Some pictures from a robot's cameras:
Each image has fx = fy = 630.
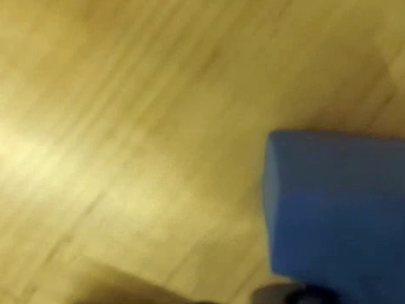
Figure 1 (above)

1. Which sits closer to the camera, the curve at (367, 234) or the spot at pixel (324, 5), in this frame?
The curve at (367, 234)
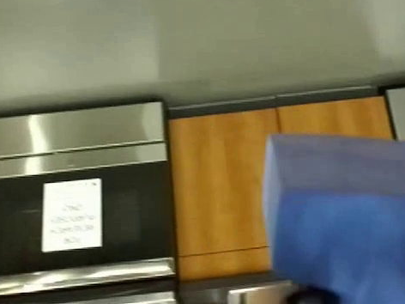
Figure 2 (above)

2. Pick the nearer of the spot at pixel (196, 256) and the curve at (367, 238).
The curve at (367, 238)
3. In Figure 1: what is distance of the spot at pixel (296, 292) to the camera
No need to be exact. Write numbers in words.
One hundred twenty-six millimetres
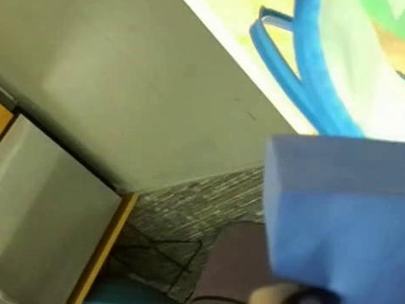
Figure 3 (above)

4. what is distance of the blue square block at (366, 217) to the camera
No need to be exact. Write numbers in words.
One hundred twenty-seven millimetres
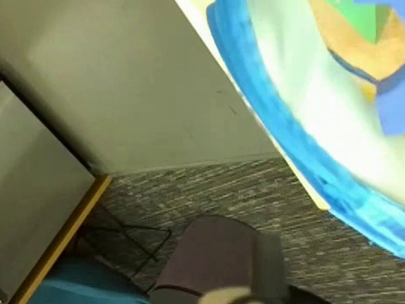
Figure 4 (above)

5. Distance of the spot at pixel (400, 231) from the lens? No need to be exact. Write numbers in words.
Two hundred ninety-four millimetres
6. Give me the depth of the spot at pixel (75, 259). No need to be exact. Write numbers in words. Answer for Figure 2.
Two thousand three hundred twenty-five millimetres
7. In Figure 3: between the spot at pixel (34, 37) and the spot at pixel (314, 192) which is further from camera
The spot at pixel (34, 37)
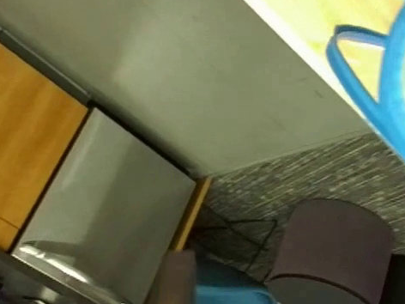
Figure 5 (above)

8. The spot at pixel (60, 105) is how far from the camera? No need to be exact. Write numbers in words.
Two thousand five hundred fifty-eight millimetres
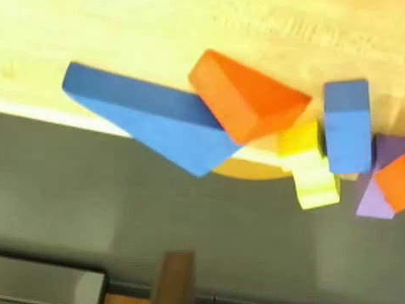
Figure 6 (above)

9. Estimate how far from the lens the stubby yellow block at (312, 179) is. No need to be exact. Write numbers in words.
Five hundred fifty-six millimetres
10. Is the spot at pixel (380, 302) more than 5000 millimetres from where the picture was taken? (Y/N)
N
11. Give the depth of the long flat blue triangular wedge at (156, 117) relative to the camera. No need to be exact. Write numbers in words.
Five hundred twenty-two millimetres
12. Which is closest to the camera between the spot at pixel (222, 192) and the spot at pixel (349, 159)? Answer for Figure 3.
The spot at pixel (349, 159)
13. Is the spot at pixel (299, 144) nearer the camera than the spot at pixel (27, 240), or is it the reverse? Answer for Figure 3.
The spot at pixel (299, 144)
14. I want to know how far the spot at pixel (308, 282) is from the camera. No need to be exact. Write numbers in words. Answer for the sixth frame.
Two thousand four hundred fifteen millimetres
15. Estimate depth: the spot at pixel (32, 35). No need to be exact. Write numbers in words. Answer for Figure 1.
One hundred fifty-three millimetres
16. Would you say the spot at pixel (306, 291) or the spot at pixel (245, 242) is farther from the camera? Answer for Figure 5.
The spot at pixel (245, 242)
